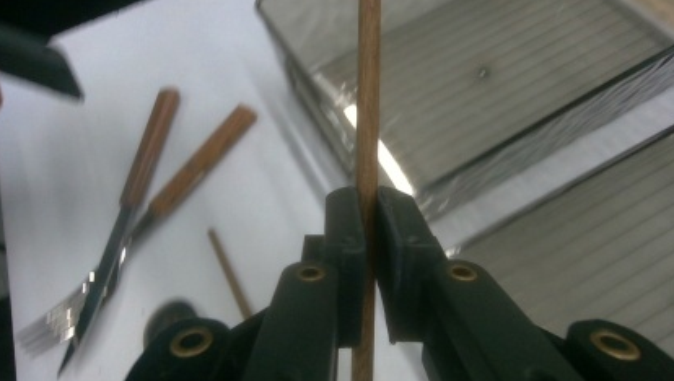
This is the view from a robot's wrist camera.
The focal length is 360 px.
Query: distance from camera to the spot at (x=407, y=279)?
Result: approximately 0.069 metres
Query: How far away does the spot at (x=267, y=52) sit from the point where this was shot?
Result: approximately 0.289 metres
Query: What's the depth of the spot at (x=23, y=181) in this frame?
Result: approximately 0.267 metres
